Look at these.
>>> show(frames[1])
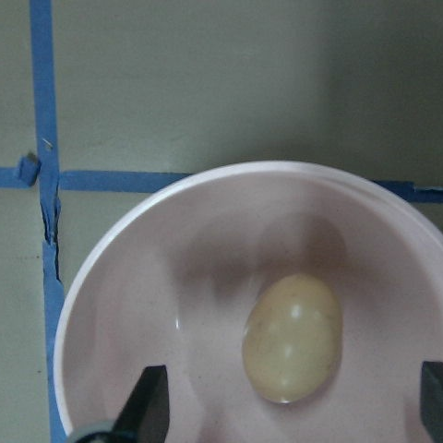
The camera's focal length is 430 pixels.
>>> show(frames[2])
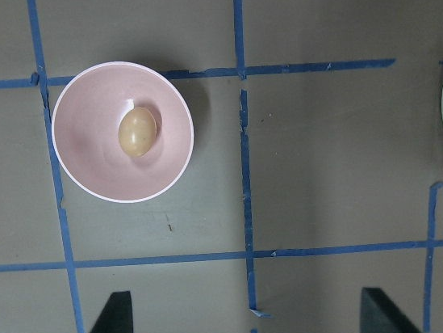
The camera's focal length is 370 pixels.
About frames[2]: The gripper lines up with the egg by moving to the left.
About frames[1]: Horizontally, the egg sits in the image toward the right.
